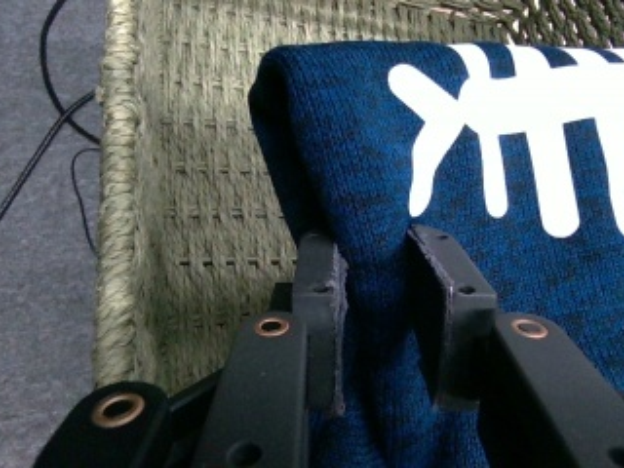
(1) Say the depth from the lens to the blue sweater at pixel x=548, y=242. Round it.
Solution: Maybe 12 cm.
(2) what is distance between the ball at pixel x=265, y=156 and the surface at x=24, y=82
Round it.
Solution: I can't answer that: there isn't a ball in the photo.
